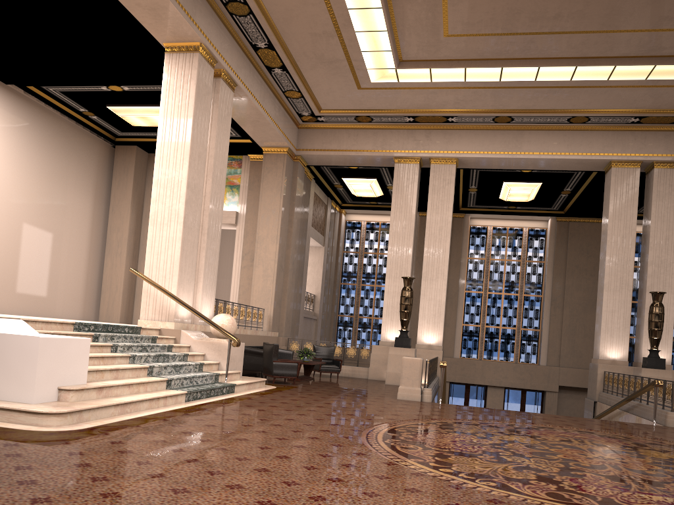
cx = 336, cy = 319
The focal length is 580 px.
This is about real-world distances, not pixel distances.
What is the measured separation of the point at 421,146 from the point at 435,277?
12.1ft

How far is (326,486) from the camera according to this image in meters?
4.03

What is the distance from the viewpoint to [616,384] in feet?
45.1

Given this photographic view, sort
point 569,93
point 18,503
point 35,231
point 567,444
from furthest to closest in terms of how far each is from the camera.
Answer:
point 35,231
point 569,93
point 567,444
point 18,503

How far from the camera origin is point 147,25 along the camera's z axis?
409 inches

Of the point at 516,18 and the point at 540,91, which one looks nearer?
the point at 516,18

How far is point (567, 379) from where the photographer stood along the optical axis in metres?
21.3

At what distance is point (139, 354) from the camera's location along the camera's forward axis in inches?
328

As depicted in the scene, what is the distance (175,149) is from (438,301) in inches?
327

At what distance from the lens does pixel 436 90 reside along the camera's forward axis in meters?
14.2

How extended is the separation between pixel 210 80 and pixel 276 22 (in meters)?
1.84

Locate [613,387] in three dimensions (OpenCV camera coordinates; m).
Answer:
(6.66, 1.66, 13.99)

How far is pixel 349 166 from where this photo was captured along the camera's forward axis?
17.8 m

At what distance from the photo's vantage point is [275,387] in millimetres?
11195

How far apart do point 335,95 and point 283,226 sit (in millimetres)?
3871

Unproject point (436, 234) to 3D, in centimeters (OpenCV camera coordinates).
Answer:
(277, -237, 1624)

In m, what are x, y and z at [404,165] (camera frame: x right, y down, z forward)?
(1.92, -4.38, 16.51)

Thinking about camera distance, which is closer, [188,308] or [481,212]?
[188,308]

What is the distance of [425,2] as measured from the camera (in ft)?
35.6

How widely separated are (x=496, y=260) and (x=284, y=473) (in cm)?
2017

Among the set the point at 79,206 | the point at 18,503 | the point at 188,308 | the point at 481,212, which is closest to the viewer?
the point at 18,503

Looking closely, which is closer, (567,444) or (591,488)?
(591,488)

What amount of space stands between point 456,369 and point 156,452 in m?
18.5
